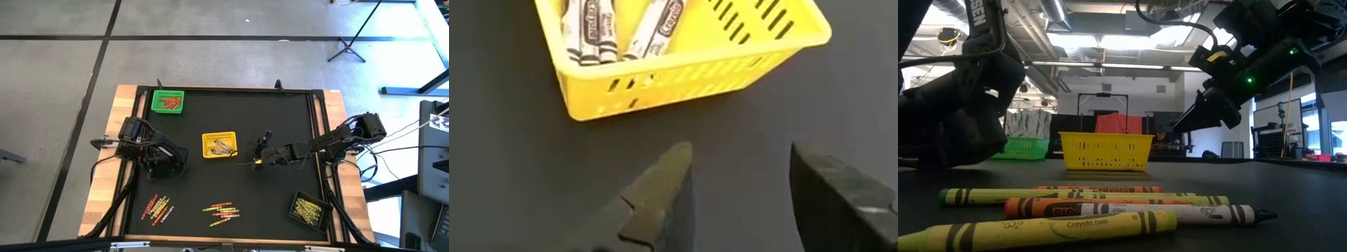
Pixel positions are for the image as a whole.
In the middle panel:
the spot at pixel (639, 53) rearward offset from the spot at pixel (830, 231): 118 mm.
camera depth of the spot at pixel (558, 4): 207 mm.
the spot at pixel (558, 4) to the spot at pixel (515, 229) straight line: 109 mm.
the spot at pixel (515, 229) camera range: 156 mm.
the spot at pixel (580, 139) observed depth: 179 mm.
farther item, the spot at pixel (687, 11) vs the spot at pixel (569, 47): The spot at pixel (687, 11).
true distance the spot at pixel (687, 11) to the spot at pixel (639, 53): 50 mm.
